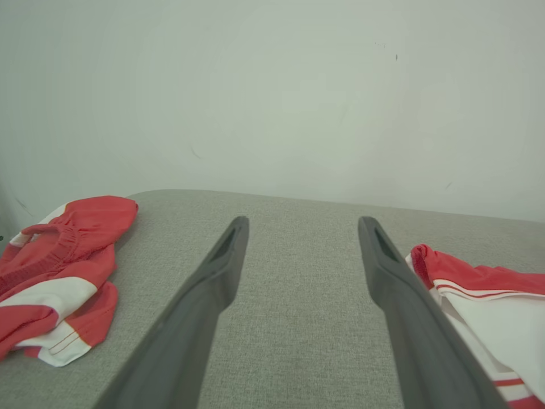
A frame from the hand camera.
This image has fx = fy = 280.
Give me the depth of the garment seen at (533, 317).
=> The depth is 8 in.
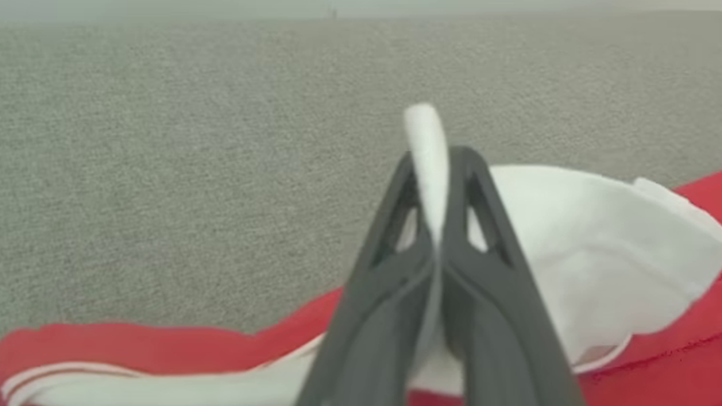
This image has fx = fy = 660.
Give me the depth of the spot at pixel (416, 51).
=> The depth is 15 in.
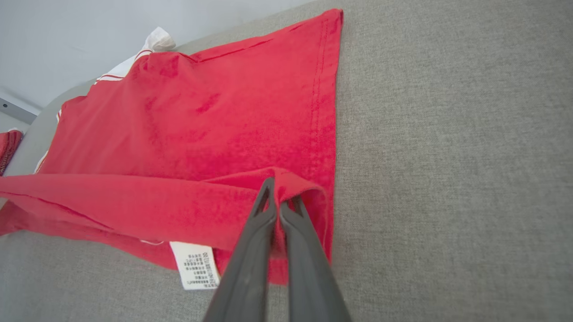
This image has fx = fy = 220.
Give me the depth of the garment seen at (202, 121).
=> The depth is 8 in.
